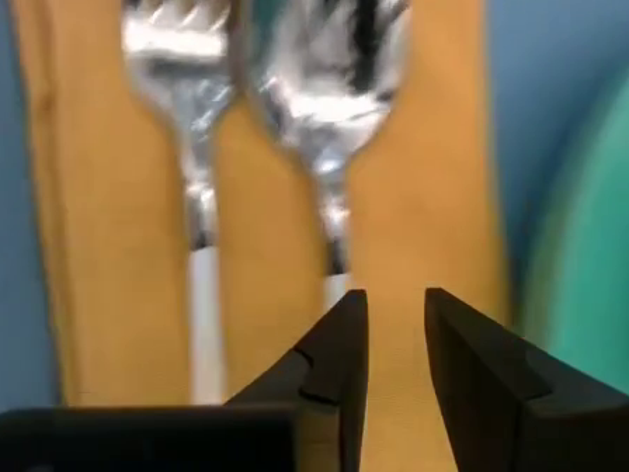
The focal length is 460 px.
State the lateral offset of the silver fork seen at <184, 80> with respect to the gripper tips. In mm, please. 47 millimeters left
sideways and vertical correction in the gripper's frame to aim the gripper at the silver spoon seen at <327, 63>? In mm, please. 15 millimeters left, 54 millimeters up
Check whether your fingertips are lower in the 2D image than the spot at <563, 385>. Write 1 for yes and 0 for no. 0
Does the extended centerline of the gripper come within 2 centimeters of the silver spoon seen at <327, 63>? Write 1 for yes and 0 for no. 0
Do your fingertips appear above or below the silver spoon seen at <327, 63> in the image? Below
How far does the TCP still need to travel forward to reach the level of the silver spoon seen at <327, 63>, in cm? Approximately 2.2 centimeters
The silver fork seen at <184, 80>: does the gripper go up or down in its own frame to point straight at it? Up
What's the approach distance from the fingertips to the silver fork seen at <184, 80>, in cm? Approximately 1.0 centimeters
